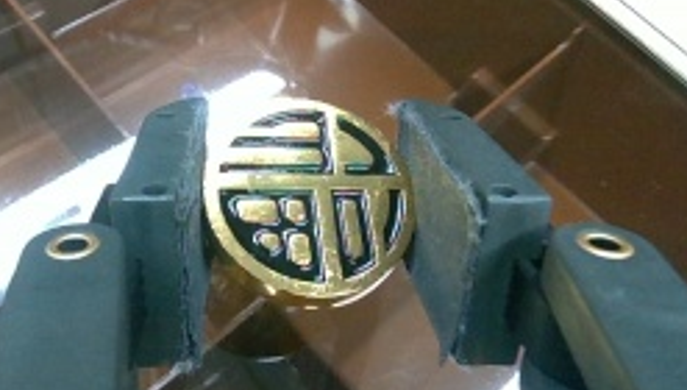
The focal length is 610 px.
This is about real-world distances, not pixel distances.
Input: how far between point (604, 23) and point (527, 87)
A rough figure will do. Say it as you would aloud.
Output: one inch
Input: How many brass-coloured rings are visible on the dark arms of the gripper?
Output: Two rings.
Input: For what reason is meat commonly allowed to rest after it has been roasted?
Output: Resting allows the meat to retain more of its juices when it is carved.
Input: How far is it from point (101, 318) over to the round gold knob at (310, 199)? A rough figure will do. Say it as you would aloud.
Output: two inches
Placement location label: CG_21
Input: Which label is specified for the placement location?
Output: CG_21
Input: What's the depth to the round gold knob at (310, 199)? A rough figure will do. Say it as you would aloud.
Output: four inches
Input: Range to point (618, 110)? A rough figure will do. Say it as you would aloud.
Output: seven inches
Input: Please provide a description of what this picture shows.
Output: A round, gold-coloured object with a dark recessed pattern is positioned between the dark jaws of a gripper, above a glossy, brownish surface.
